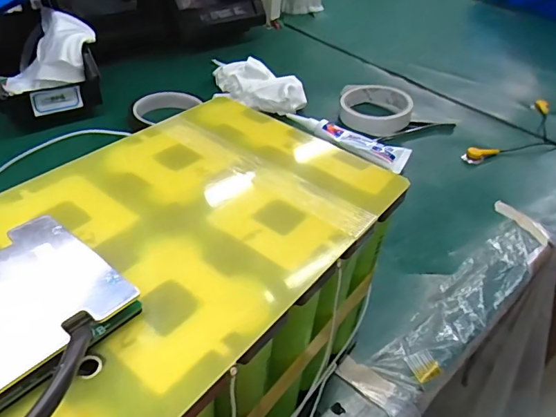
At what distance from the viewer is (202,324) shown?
0.533 ft

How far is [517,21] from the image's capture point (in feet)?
3.033

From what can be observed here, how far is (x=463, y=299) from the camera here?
0.361 metres

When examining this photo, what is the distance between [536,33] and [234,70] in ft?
2.224

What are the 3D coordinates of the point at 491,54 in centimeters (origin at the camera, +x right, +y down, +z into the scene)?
(47.0, -34.0, 99.1)

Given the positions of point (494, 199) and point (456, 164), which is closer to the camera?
point (494, 199)

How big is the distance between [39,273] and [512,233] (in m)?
0.400

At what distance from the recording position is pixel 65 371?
129 millimetres

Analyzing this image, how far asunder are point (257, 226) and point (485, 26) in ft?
3.376

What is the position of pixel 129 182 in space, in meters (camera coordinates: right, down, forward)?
(-0.073, -0.013, 0.221)

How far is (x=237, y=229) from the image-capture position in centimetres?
20.2

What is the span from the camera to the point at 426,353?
31.9cm

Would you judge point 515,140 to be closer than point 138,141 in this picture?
No

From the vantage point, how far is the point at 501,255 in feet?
1.311

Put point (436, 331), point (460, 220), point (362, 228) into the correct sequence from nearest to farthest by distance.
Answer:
point (362, 228)
point (436, 331)
point (460, 220)

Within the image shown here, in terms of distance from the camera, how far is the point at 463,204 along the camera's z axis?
1.517ft

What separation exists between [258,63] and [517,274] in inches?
14.80

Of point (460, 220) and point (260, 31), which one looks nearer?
point (460, 220)

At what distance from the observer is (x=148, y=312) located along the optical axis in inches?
6.47

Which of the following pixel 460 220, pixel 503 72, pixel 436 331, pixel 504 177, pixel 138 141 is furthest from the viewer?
pixel 503 72

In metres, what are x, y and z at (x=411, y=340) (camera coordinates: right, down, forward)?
(0.097, 0.096, 0.328)

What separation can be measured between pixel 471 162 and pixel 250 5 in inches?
16.33
